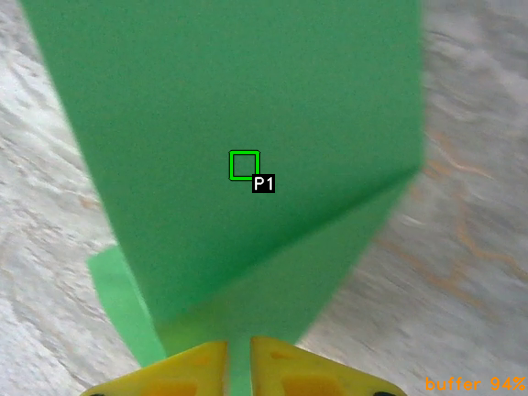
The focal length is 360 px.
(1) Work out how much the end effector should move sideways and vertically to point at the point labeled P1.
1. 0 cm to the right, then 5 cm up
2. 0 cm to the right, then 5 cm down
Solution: 1. 0 cm to the right, then 5 cm up
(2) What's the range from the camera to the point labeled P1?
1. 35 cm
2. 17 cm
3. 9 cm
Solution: 3. 9 cm
